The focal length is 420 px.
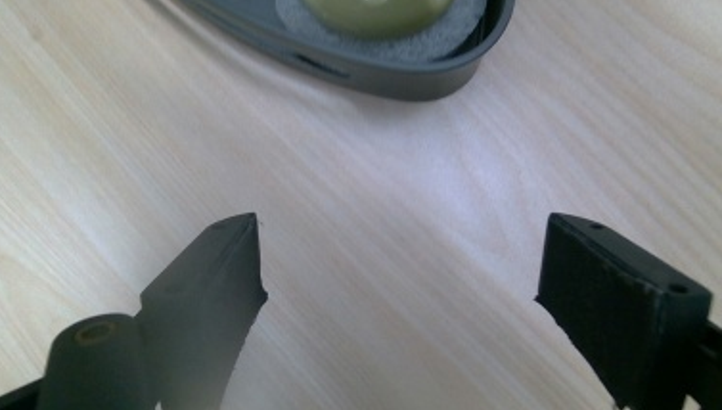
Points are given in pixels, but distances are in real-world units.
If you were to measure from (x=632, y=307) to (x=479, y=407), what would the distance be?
0.424ft

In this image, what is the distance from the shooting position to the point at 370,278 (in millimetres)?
179

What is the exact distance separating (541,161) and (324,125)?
93 mm

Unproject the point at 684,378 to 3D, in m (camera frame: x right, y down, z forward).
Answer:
(0.054, 0.029, 0.068)

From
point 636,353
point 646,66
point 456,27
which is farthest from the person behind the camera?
point 646,66

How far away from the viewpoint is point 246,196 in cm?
18.1

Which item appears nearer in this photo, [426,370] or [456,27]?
[456,27]

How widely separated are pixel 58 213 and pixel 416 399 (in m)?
0.178

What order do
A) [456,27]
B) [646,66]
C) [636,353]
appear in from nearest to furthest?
[636,353], [456,27], [646,66]

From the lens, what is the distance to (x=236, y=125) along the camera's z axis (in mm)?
181

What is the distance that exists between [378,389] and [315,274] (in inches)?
2.26

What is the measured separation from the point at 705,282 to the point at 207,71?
230 millimetres

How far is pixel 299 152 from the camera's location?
18.0 centimetres

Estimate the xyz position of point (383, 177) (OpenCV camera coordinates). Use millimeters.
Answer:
(10, -12, 178)

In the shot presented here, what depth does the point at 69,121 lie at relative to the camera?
184mm

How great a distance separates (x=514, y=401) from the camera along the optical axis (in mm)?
177

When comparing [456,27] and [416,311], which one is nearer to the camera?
[456,27]

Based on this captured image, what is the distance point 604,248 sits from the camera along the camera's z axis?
7.9 cm

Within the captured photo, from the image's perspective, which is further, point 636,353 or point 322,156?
point 322,156

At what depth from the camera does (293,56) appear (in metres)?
0.169

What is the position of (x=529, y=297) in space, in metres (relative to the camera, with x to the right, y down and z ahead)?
(0.072, 0.040, 0.176)

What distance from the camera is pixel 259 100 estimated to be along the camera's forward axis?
0.592ft
